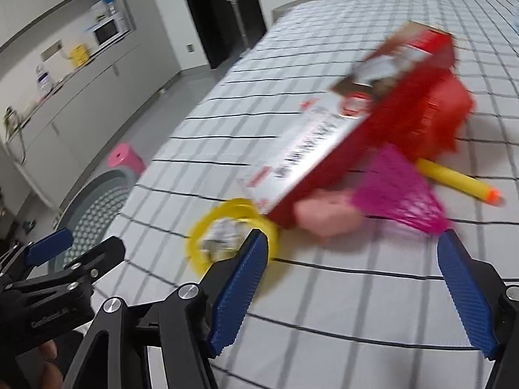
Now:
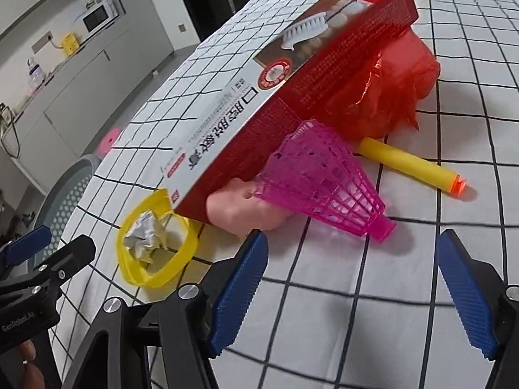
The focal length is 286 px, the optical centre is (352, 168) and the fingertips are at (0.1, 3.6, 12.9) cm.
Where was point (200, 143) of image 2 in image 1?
[286, 158]
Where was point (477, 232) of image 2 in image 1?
[508, 229]
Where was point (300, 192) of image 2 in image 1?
[387, 200]
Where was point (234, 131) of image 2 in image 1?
[326, 150]
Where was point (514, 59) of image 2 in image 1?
out of view
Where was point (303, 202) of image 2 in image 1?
[384, 207]
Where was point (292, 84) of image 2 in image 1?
[372, 114]
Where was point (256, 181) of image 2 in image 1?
[341, 191]
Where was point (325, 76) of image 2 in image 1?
[394, 109]
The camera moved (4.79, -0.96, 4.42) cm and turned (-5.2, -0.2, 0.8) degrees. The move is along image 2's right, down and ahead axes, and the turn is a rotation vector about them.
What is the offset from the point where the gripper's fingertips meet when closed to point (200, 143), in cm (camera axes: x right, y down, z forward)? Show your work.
Same point in image 1: (286, 158)
Lens distortion: too large to triangulate
Depth ≈ 16.1 cm
Right of the camera ≈ -9.6 cm
Down from the camera ≈ -1.5 cm
Offset = (right, down, depth) − fingertips = (-9.6, -1.5, 16.1) − (0.1, 3.6, 12.9) = (-9.7, -5.1, 3.2) cm
Between the fingers? no
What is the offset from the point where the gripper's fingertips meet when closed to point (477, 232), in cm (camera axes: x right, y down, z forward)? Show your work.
Same point in image 1: (508, 229)
Lens distortion: too large to triangulate
Depth ≈ 14.6 cm
Right of the camera ≈ 7.0 cm
Down from the camera ≈ 3.6 cm
Offset = (right, down, depth) − fingertips = (7.0, 3.6, 14.6) − (0.1, 3.6, 12.9) = (6.9, 0.0, 1.7) cm
Between the fingers? no
